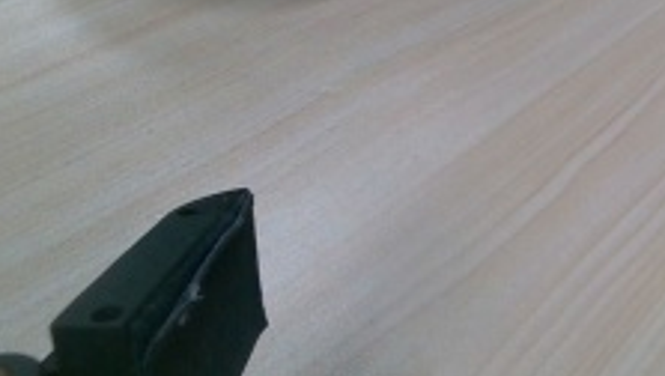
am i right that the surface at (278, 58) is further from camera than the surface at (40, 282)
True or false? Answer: True
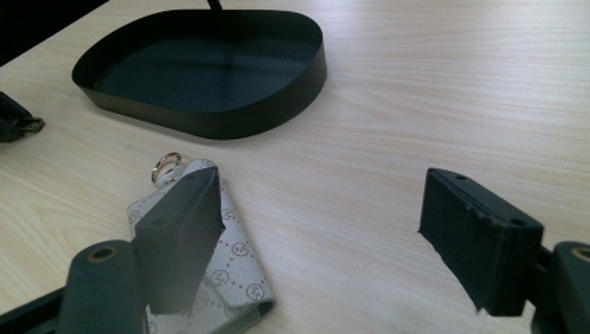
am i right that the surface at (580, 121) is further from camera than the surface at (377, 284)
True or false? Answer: True
